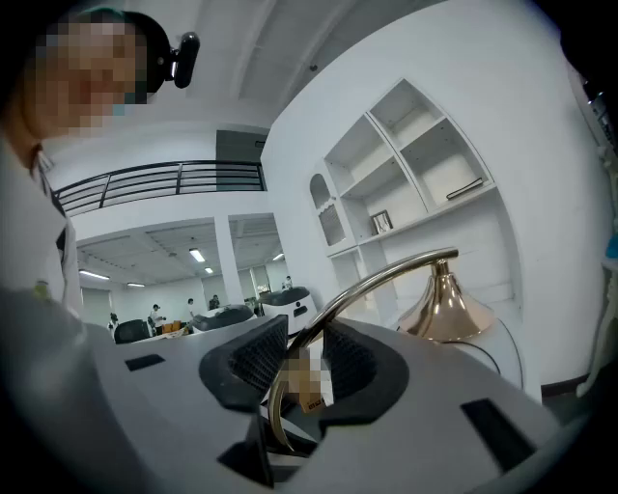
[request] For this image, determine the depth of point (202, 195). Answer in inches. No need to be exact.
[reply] The depth is 81 inches.
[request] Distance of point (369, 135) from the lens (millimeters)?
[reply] The camera is 763 millimeters from point (369, 135).
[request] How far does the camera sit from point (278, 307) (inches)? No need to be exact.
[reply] The depth is 52 inches.
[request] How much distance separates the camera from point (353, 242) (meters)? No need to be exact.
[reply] Maybe 0.83 meters.
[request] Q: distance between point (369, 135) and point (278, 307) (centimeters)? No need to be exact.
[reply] They're about 158 centimeters apart.
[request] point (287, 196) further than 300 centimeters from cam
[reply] No.
